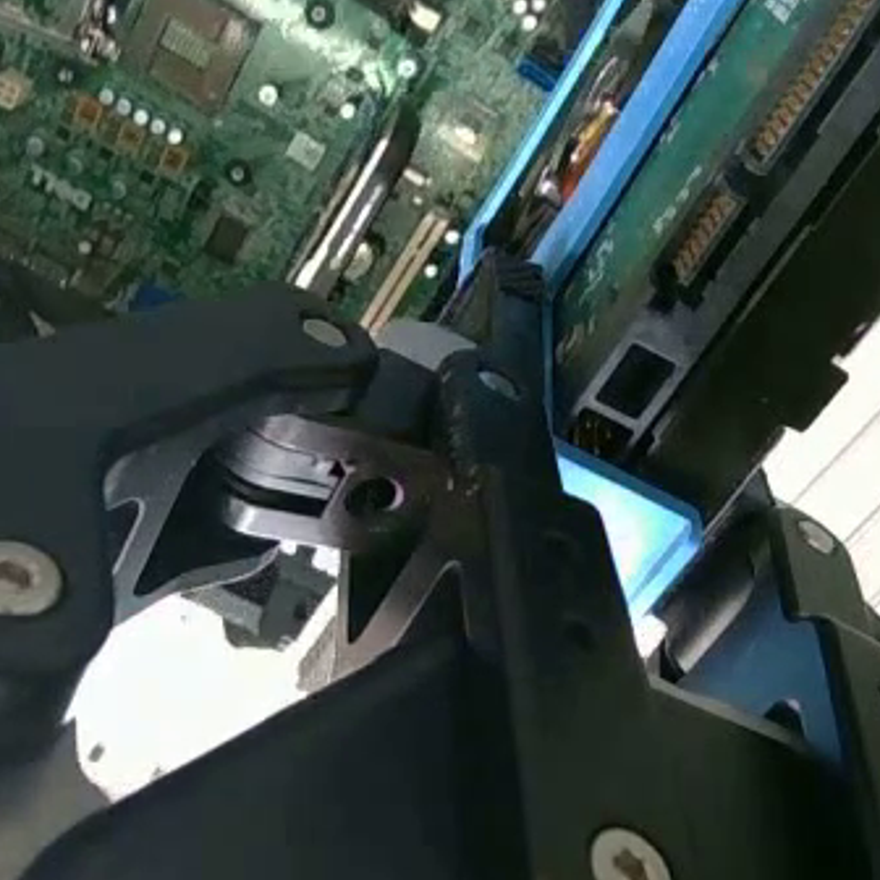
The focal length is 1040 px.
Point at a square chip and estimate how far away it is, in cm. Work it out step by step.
Pixel: (189, 40)
Edges: (139, 19), (240, 69)
Apparent size = √((240 − 139)² + (69 − 19)²) = 113 px
Actual size ≈ 4.1 cm
Distance from the camera = focal length × actual size ÷ apparent size = 1040 × 4.1 ÷ 113 = 37.7 cm
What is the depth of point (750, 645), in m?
0.11
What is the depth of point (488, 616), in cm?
8.1
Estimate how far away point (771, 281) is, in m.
0.12
